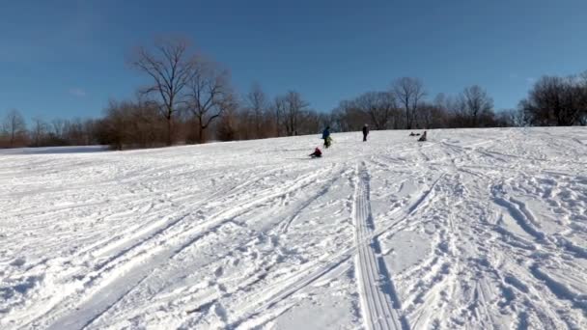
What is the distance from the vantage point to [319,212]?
266 inches

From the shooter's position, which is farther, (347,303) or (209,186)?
(209,186)

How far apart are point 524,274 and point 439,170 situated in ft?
25.1

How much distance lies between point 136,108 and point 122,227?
3531 cm

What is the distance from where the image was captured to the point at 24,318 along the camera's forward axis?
312cm

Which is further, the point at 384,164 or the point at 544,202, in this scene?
the point at 384,164

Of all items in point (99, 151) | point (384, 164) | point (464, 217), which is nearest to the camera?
point (464, 217)

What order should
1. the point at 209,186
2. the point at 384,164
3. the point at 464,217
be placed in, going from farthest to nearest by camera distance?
the point at 384,164 → the point at 209,186 → the point at 464,217

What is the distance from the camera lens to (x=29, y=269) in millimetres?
4125

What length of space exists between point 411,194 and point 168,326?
22.1ft

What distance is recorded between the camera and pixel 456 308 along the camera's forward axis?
321cm

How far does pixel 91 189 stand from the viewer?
960 centimetres

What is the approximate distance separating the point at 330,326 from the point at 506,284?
7.76 feet

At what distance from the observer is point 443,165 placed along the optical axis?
11930 millimetres

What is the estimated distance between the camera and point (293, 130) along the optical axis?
7725 cm

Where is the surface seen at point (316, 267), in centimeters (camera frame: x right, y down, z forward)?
(33, 148, 417)

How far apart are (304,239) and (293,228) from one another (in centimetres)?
68

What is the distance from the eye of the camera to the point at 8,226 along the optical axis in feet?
19.8

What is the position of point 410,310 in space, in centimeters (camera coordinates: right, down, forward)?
(129, 159, 319)

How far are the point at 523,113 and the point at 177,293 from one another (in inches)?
3318

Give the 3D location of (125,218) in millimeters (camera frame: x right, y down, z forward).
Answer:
(-3755, 1201, 6520)

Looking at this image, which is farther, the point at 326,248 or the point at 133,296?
the point at 326,248

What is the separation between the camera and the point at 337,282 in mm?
3811
